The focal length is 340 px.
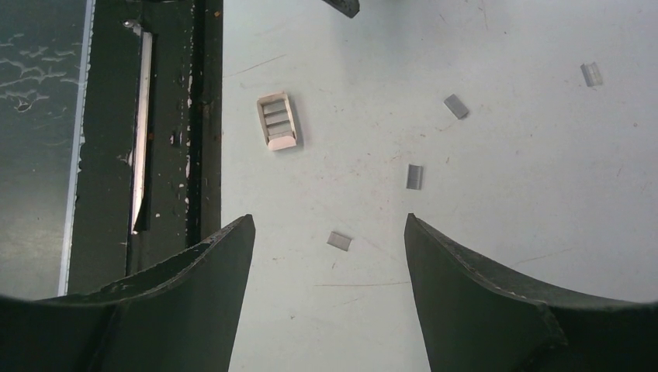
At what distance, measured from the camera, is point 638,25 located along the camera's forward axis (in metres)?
0.39

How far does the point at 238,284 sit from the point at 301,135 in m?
0.26

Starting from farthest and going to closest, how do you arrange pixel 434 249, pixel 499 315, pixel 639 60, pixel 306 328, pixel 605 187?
1. pixel 639 60
2. pixel 605 187
3. pixel 306 328
4. pixel 434 249
5. pixel 499 315

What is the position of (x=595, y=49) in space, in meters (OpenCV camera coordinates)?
(0.304, -0.157, 0.381)

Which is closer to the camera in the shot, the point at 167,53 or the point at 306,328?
the point at 306,328

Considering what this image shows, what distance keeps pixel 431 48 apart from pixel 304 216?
24.1cm

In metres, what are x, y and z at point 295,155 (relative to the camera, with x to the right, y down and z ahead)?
(-0.039, -0.033, 0.360)

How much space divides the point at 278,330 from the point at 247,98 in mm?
247

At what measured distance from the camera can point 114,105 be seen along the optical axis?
1.205 ft

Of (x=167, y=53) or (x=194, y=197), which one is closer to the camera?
(x=194, y=197)

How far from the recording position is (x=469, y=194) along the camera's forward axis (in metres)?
0.35

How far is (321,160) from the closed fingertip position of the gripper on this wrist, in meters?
0.21

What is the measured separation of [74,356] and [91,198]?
366 mm

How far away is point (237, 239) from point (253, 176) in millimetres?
241

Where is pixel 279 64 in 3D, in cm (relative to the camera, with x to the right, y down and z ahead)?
(-5.9, -13.9, 38.1)

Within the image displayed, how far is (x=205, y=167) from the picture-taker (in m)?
0.36

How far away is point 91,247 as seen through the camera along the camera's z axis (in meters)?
0.34

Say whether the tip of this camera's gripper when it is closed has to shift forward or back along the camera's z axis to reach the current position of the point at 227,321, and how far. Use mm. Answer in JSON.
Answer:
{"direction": "back", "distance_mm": 39}

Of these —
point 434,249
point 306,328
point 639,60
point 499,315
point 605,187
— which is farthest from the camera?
point 639,60

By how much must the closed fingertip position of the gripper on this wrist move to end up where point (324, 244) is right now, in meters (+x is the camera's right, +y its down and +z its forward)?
(-0.006, 0.043, 0.191)

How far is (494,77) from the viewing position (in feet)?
1.23

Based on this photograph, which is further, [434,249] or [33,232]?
[33,232]

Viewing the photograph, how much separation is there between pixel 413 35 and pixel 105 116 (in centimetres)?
35.9

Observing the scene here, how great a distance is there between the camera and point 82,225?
1.119ft

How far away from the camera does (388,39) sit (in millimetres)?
386

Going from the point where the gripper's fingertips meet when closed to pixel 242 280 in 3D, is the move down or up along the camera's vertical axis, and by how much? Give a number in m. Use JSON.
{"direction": "down", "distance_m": 0.020}

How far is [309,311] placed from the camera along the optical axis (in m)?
0.33
